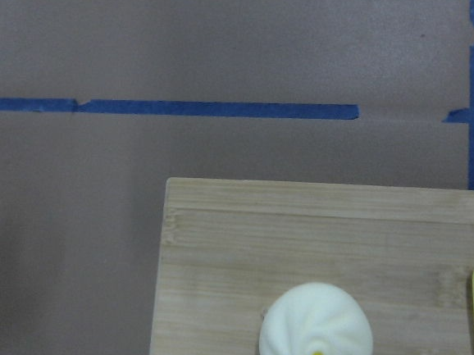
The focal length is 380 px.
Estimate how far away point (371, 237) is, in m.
0.217
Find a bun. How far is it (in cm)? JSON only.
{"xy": [315, 339], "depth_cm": 18.1}
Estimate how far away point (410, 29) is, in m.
0.245
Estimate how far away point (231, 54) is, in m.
0.257
